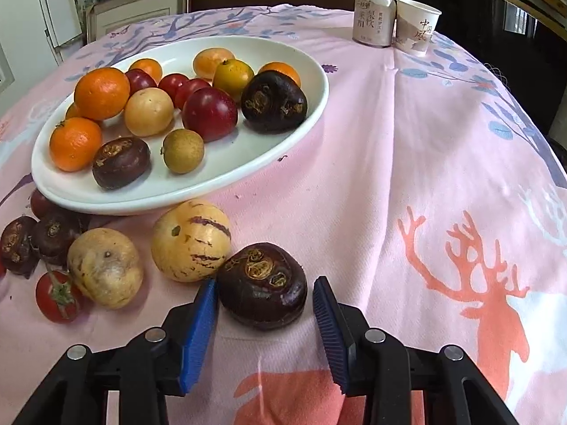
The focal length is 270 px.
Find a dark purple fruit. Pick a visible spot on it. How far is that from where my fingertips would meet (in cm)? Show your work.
Where the fingertips would meet: pixel (268, 290), depth ≈ 12.9 cm
Dark purple fruit: pixel (263, 286), depth ≈ 11.0 cm
Forward = object depth - fingertip depth = 11.0 - 12.9 = -1.9 cm
Right of the fingertips ≈ -0.2 cm
Down from the fingertips ≈ -0.7 cm
Straight-line distance = sqrt(forward^2 + right^2 + down^2) = sqrt((-1.9)^2 + (-0.2)^2 + (-0.7)^2) = 2.0 cm
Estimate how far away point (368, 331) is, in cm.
7.6
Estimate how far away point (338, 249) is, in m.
0.137
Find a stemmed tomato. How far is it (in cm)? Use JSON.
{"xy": [56, 297], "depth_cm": 10.0}
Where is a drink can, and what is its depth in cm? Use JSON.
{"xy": [374, 23], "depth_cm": 30.8}
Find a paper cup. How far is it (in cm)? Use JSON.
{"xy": [416, 25], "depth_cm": 28.0}
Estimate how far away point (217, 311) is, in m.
0.121
